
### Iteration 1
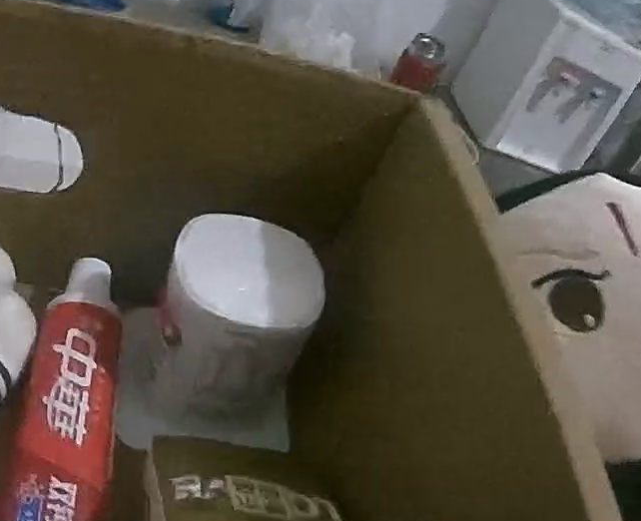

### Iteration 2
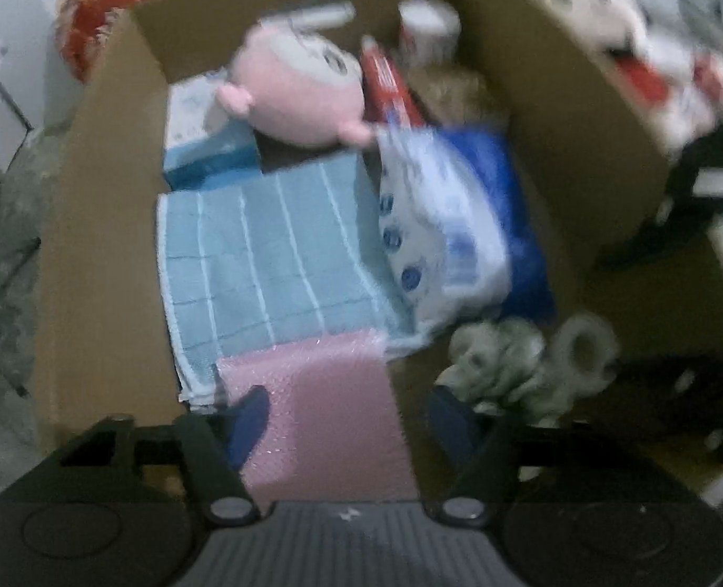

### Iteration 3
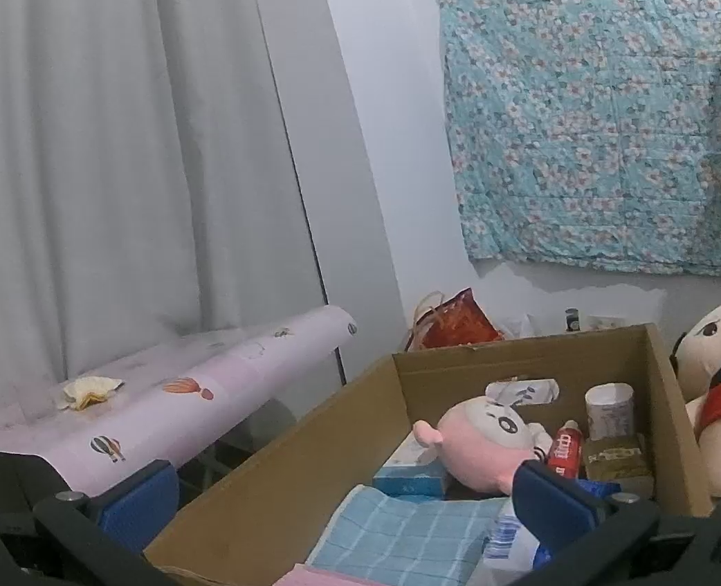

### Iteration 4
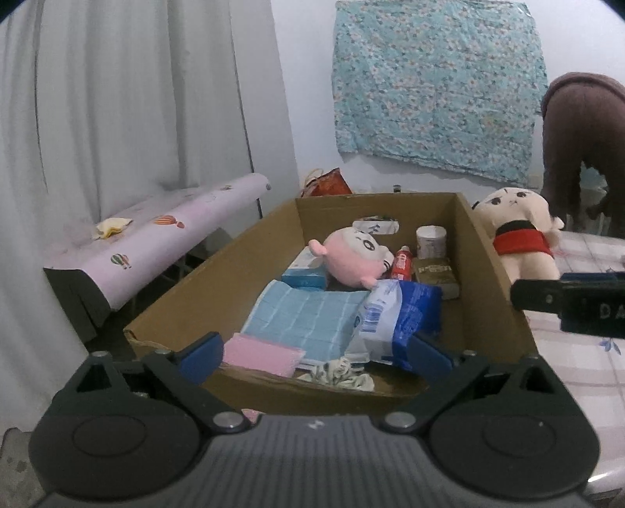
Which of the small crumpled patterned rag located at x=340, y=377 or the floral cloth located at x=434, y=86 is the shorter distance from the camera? small crumpled patterned rag
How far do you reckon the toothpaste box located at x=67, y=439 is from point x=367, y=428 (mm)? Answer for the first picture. 81
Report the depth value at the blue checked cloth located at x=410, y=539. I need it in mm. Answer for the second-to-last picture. 358
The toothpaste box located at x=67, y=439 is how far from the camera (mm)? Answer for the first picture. 185
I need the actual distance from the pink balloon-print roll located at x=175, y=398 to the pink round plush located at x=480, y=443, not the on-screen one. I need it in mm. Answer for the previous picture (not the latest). 535
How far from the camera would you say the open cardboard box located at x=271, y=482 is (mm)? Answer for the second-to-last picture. 339
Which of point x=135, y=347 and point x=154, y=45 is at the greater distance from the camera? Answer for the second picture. point x=154, y=45
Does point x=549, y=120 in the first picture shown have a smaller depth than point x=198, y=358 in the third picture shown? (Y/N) N
